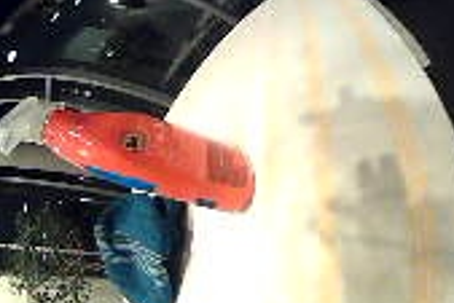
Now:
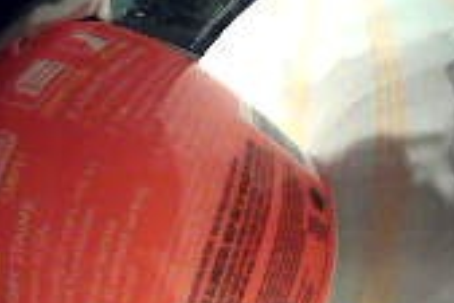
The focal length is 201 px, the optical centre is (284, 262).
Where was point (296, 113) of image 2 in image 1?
[219, 131]
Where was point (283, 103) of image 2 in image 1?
[215, 128]
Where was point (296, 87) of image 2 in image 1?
[219, 120]
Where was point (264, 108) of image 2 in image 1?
[209, 132]
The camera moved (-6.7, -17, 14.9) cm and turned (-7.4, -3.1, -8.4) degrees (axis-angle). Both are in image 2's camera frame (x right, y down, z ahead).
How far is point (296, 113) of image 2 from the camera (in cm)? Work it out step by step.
Match in image 1: (219, 131)
Lens distortion: too large to triangulate
Estimated depth ≈ 11.6 cm
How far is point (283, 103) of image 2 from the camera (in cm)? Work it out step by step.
Match in image 1: (215, 128)
Lens distortion: too large to triangulate
Estimated depth ≈ 12.7 cm
